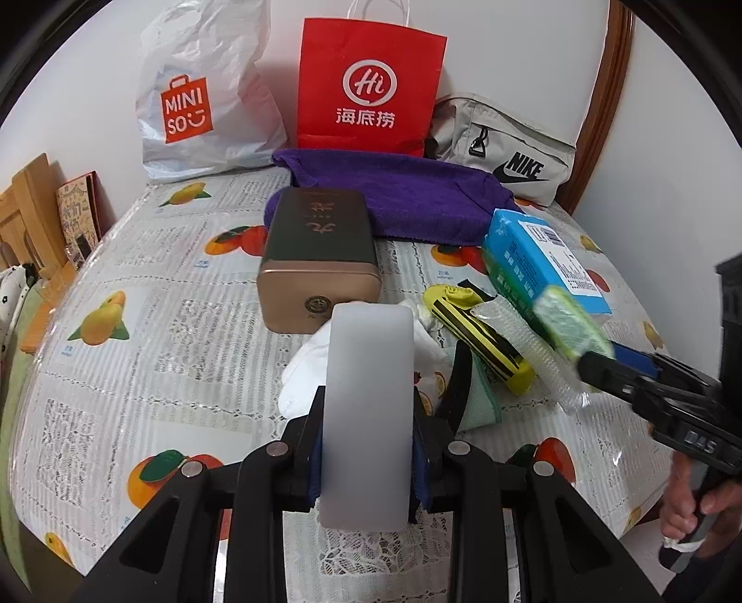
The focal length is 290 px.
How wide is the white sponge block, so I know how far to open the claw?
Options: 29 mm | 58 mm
29 mm
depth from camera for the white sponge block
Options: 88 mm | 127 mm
88 mm
